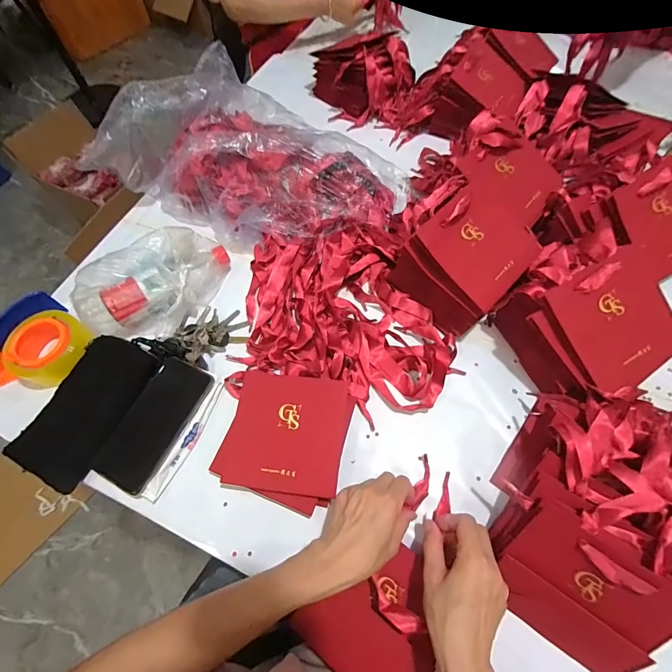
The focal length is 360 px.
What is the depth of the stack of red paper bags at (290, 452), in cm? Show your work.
Edges: (341, 381), (292, 510)
Physical span ≈ 17.6 cm
Span in the image = sqrt((341 - 292)^2 + (510 - 381)^2) = 138 px
Depth = focal length * physical span / span in the image = 360 * 17.6 / 138 = 45.9 cm
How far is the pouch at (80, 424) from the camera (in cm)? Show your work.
Edges: (133, 343), (35, 476)
Physical span ≈ 22.2 cm
Span in the image = sqrt((133 - 35)^2 + (476 - 343)^2) = 165 px
Depth = focal length * physical span / span in the image = 360 * 22.2 / 165 = 48.4 cm
